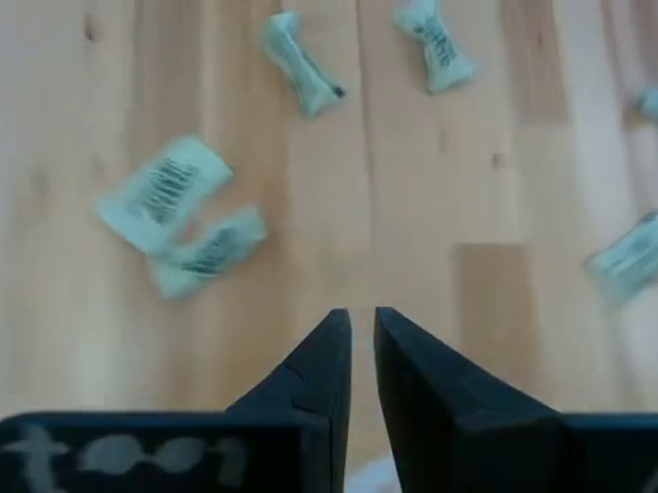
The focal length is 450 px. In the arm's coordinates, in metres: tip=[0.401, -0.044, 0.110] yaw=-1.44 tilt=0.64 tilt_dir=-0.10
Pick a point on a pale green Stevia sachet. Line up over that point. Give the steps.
Pale green Stevia sachet: pixel (191, 264)
Where the gripper would land: (309, 352)
Offset right in the picture ≈ -0.058 m
Offset up in the picture ≈ 0.041 m
Picture right, in the arm's axes = (cos(yaw), sin(yaw)) = (cos(-1.44), sin(-1.44)) = (0.130, -0.991)
Picture up, in the arm's axes = (-sin(yaw), cos(yaw)) = (0.991, 0.130)
Move = offset right * picture right + offset up * picture up = -0.058 * (0.130, -0.991) + 0.041 * (0.991, 0.130) = (0.033, 0.063) m
New position = tip + move = (0.401, -0.044) + (0.033, 0.063) = (0.434, 0.019) m
Distance to move = sqrt(0.033^2 + 0.063^2) = 0.071 m
Already lined up (within 0.02 m)? 0.071 >= 0.02, so no
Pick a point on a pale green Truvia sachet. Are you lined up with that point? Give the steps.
Pale green Truvia sachet: pixel (148, 211)
Where the gripper would land: (309, 352)
Offset right in the picture ≈ -0.080 m
Offset up in the picture ≈ 0.066 m
Picture right, in the arm's axes = (cos(yaw), sin(yaw)) = (cos(-1.44), sin(-1.44)) = (0.130, -0.991)
Picture up, in the arm's axes = (-sin(yaw), cos(yaw)) = (0.991, 0.130)
Move = offset right * picture right + offset up * picture up = -0.080 * (0.130, -0.991) + 0.066 * (0.991, 0.130) = (0.055, 0.088) m
New position = tip + move = (0.401, -0.044) + (0.055, 0.088) = (0.456, 0.044) m
Distance to move = sqrt(0.055^2 + 0.088^2) = 0.104 m
Lined up (within 0.02 m)? 0.104 >= 0.02, so no
